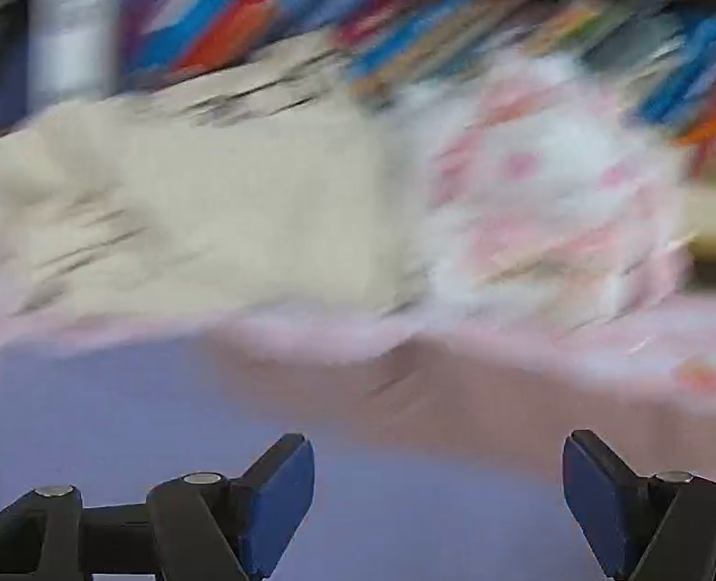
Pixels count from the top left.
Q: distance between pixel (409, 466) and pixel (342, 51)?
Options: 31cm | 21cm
31cm

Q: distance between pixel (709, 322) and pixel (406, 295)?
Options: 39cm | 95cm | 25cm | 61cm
25cm

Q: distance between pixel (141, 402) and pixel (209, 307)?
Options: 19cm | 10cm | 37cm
10cm

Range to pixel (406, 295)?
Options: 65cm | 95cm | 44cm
44cm

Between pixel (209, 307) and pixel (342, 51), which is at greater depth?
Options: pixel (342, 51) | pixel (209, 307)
pixel (342, 51)

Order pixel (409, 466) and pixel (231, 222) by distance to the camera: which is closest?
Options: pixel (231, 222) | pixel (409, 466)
pixel (409, 466)

